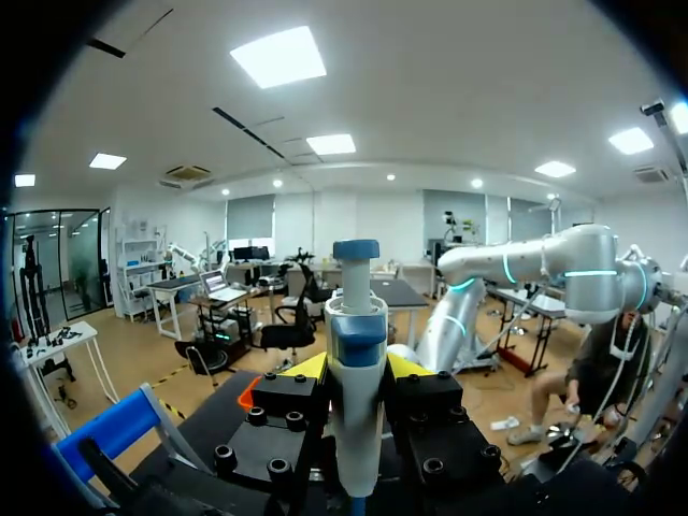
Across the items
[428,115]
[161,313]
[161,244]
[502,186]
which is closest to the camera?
[428,115]

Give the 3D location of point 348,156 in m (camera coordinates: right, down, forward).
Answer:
(-0.112, -1.824, 3.369)

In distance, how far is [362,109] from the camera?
1.945 metres

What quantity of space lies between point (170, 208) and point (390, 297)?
4959 mm

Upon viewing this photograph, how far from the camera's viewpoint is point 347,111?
1.977 m

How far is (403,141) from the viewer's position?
2743 millimetres

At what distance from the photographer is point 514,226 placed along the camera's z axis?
15.710ft

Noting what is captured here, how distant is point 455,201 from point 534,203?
257.9 cm

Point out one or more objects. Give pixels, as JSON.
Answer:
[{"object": "pipette", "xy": [356, 355]}]

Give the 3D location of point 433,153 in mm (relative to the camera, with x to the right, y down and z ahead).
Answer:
(1198, -1790, 3047)

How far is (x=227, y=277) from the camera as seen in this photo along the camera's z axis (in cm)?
502.8

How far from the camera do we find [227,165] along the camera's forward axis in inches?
123.14

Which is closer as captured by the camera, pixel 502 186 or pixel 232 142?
pixel 232 142

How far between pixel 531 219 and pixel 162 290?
7685 mm

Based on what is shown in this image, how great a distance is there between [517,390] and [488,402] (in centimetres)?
37.2

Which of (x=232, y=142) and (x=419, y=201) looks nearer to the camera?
(x=232, y=142)

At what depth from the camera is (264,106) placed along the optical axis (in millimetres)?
1718

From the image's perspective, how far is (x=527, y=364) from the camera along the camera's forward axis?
170.1cm
